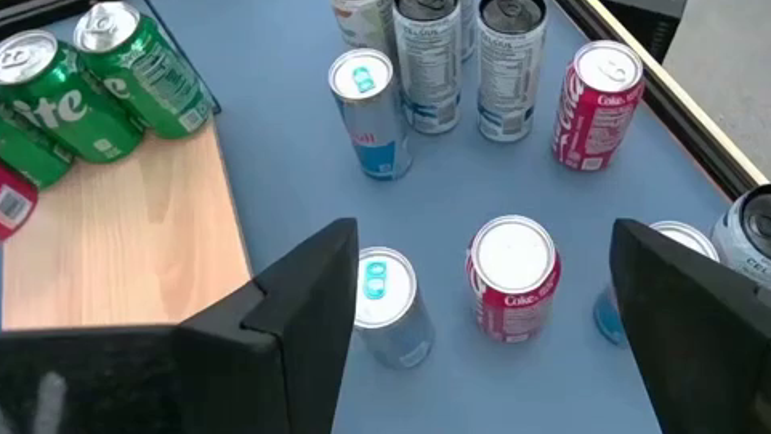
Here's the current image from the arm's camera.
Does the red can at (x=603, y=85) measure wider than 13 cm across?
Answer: no
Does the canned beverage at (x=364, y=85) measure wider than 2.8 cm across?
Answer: yes
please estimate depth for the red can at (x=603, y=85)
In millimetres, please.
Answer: The depth is 410 mm.
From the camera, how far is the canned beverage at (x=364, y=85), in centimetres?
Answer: Roughly 41.0 cm from the viewpoint.
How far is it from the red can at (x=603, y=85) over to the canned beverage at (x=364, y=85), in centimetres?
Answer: Approximately 18.8 cm.
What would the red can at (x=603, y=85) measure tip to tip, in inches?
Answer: It measures roughly 4.9 in.
